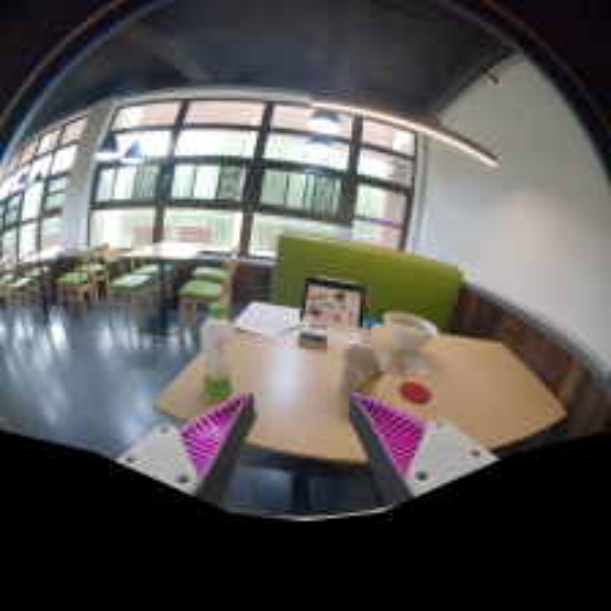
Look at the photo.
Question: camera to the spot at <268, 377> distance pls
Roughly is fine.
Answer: 555 mm

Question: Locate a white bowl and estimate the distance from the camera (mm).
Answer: <407, 342>, 732 mm

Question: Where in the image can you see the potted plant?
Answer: can't see any potted plant

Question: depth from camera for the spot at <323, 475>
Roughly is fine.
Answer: 1014 mm

